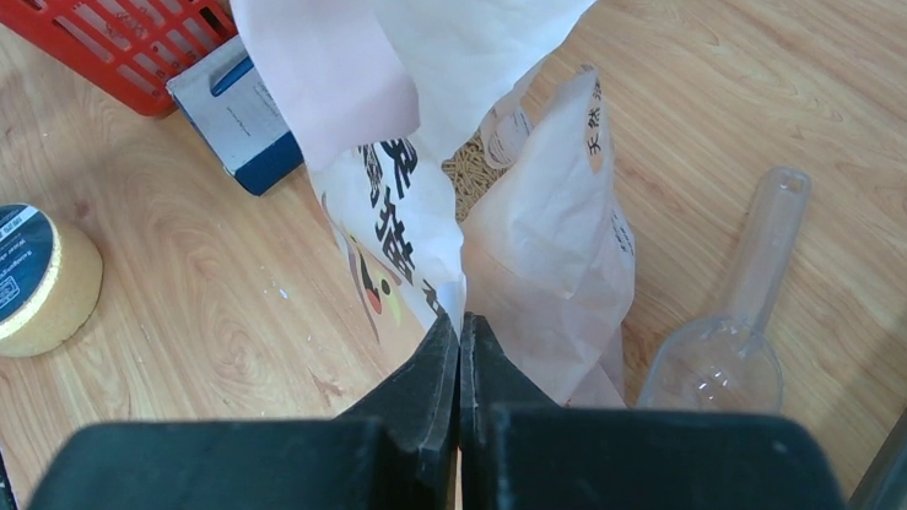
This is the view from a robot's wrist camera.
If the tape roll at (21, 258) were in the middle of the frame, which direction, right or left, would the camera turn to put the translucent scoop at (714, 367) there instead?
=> Right
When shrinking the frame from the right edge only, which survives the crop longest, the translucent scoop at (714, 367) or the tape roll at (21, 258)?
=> The tape roll
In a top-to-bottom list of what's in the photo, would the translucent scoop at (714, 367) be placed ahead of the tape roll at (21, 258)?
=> No
